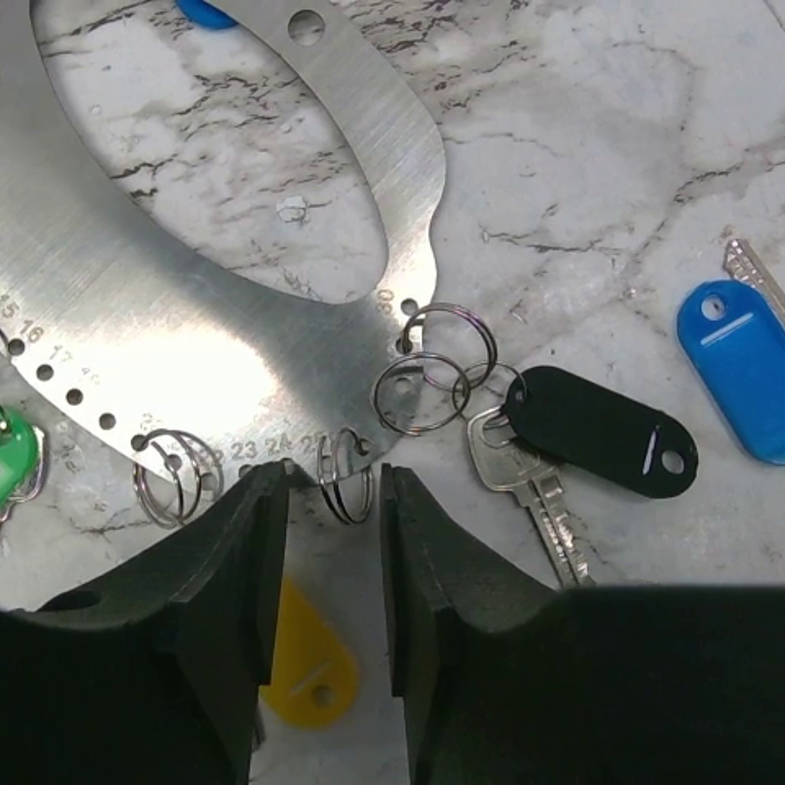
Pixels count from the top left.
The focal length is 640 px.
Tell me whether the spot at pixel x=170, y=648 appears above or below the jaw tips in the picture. below
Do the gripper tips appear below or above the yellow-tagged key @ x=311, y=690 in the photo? above
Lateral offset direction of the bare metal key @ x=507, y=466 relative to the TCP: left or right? right
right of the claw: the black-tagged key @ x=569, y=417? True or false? true
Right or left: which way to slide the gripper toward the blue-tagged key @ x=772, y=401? right
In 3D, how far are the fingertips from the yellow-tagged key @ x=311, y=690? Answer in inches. 2.1 inches
